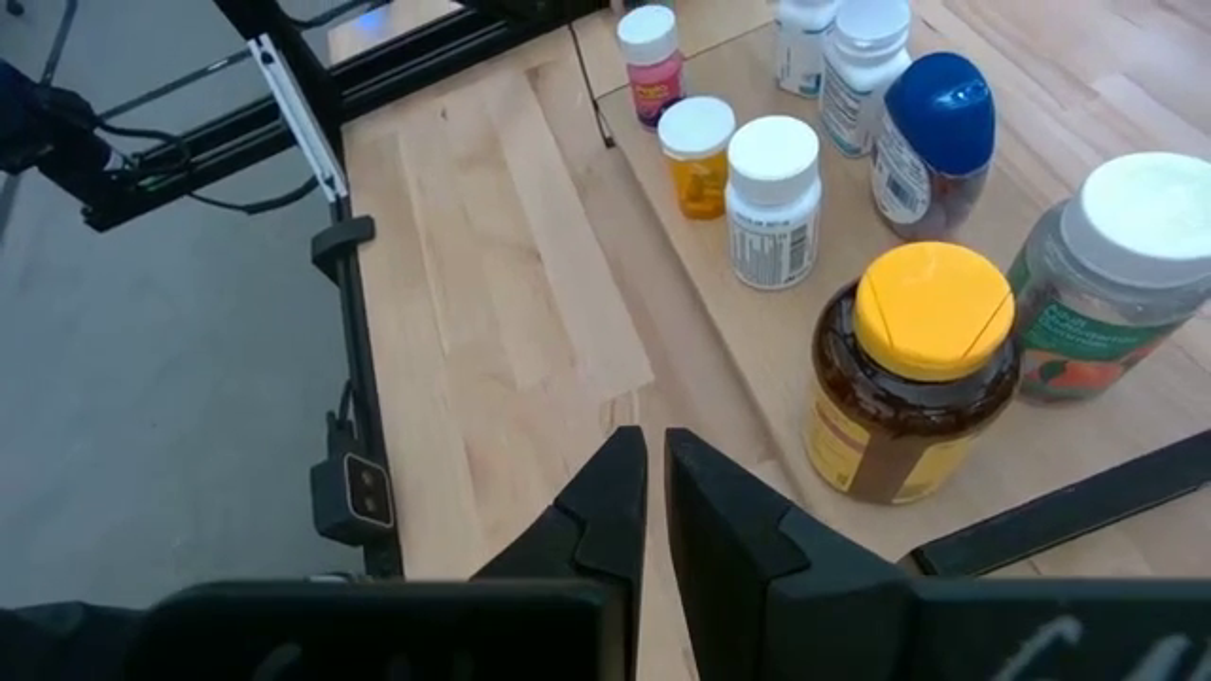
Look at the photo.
- What is the longest dimension of the white-capped medicine bottle seen at (771,195)? (in meters)
- about 0.096 metres
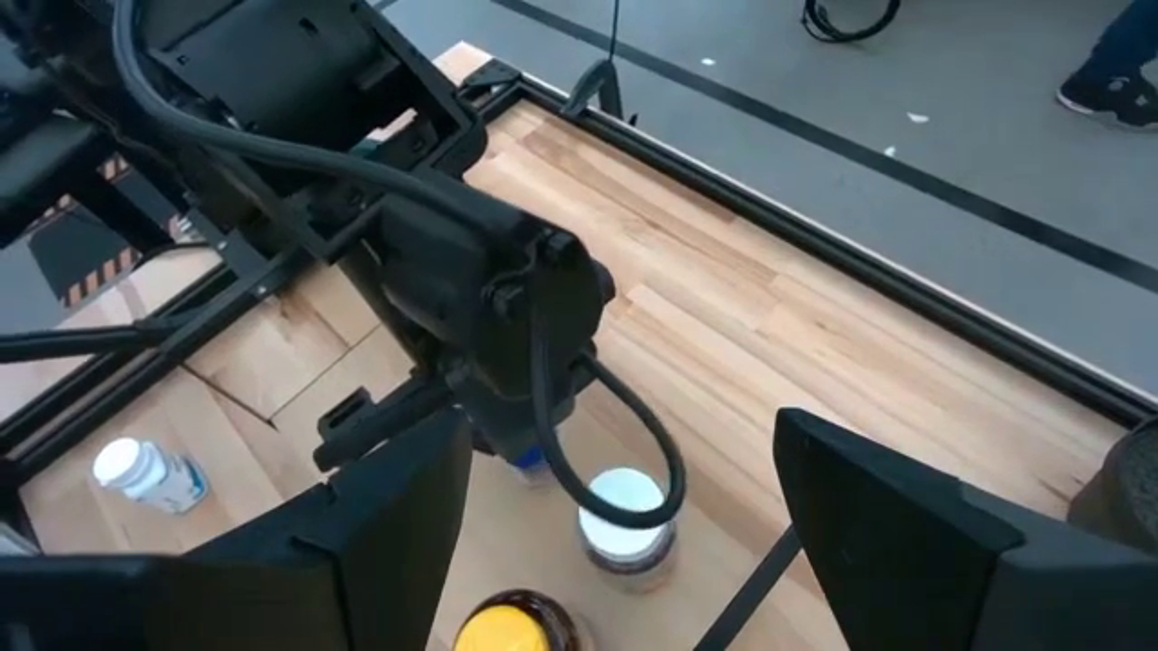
- What is the longest dimension of the small white bottle seen at (154,476)? (in meters)
- about 0.091 metres
